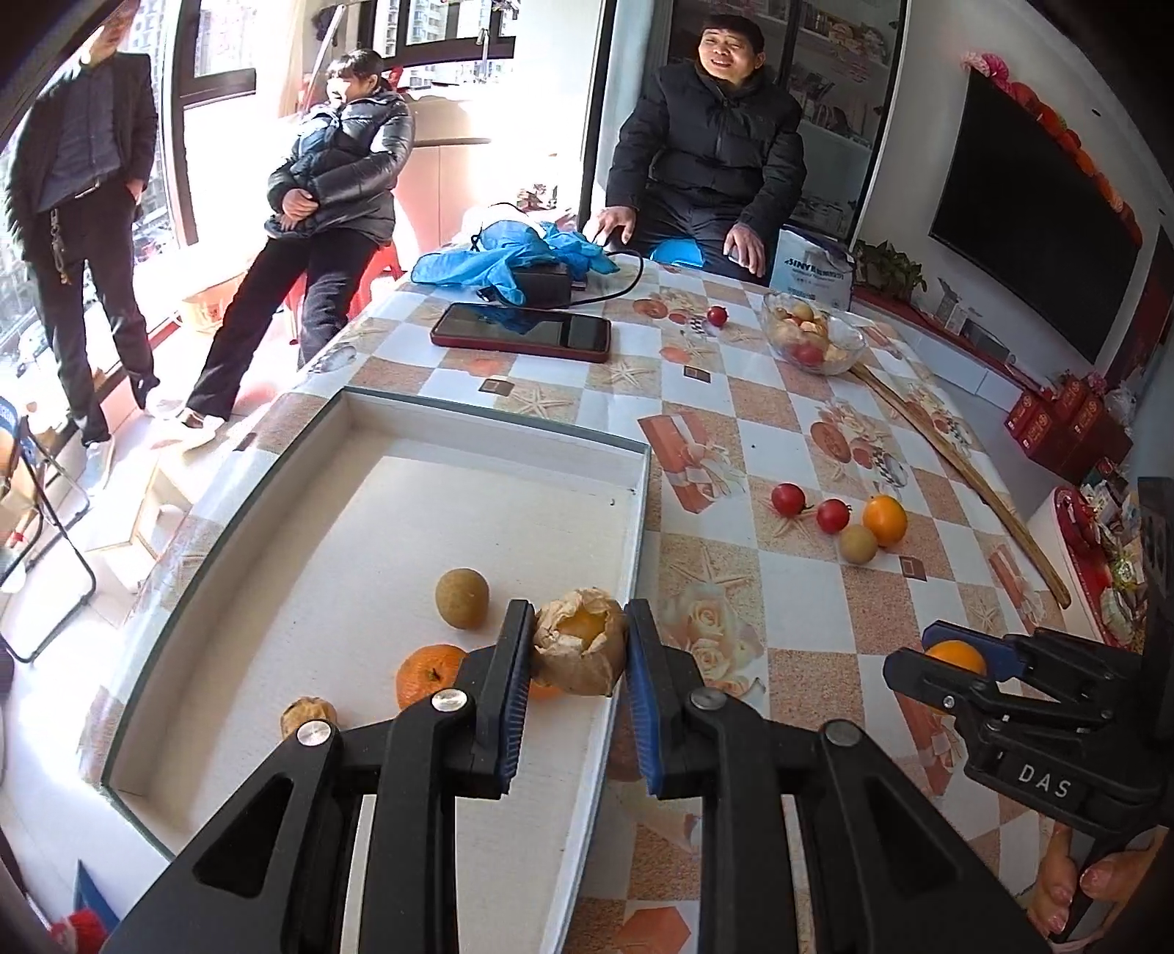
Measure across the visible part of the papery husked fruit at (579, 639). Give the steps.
Physical span ≈ 2.6 cm
Edges: (579, 589), (579, 695)
Span in the image = 695 - 589 = 106 px
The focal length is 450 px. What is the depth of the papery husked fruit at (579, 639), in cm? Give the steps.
Distance from the camera = focal length × physical span / span in the image = 450 × 2.6 / 106 = 11.0 cm
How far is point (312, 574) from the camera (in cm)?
21.0
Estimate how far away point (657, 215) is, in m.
1.08
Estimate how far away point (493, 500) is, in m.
0.26
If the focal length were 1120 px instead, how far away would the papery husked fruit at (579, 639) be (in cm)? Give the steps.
Distance from the camera = focal length × physical span / span in the image = 1120 × 2.6 / 106 = 27.5 cm
